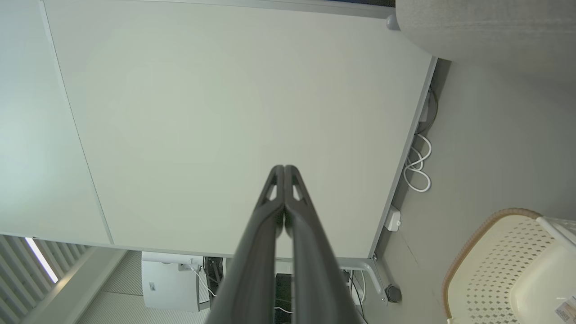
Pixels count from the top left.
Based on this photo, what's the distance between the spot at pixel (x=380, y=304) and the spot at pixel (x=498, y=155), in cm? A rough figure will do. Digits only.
86

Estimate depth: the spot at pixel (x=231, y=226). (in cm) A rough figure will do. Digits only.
93

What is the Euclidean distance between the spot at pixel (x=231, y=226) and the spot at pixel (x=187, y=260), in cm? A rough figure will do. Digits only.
32

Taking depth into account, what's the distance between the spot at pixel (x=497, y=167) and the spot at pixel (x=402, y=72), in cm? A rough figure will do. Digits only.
36

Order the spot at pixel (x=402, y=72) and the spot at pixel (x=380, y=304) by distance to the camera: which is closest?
spot at pixel (x=402, y=72)

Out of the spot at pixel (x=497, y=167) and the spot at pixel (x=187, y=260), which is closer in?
spot at pixel (x=497, y=167)

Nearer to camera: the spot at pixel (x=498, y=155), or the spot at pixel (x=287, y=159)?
spot at pixel (x=498, y=155)

